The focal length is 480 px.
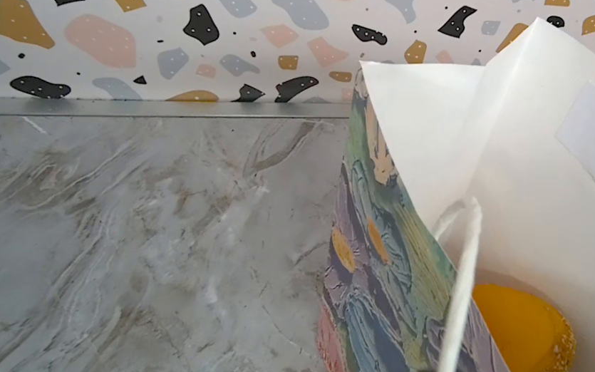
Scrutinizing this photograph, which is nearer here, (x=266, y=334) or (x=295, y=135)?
(x=266, y=334)

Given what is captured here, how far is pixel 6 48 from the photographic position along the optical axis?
0.54 meters

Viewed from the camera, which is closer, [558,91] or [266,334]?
[558,91]

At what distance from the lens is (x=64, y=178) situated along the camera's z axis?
0.51 m

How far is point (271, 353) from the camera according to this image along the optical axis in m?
0.41

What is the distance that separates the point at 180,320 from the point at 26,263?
0.13 m

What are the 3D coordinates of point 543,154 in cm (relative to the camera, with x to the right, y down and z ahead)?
(13.0, -1.4, 23.3)

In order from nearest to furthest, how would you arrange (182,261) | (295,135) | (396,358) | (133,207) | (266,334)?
(396,358), (266,334), (182,261), (133,207), (295,135)

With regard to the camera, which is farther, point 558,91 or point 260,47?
point 260,47

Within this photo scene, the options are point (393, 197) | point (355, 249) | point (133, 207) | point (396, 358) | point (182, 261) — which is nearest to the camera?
point (393, 197)

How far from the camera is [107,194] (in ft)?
1.63

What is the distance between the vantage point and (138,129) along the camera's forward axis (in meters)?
0.54

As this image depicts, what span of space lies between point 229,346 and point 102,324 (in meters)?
0.09

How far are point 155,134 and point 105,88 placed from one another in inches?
3.47

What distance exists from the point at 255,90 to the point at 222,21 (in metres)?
0.09

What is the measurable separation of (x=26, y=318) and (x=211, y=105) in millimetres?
244

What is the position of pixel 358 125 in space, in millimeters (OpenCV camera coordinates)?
(25, -23, 195)

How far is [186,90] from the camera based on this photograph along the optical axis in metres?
0.58

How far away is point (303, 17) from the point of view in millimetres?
508

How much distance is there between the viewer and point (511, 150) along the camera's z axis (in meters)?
0.24

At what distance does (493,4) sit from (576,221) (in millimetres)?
335

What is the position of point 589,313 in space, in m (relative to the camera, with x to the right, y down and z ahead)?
(0.159, 0.068, 0.239)

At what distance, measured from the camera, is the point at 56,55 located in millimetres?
550
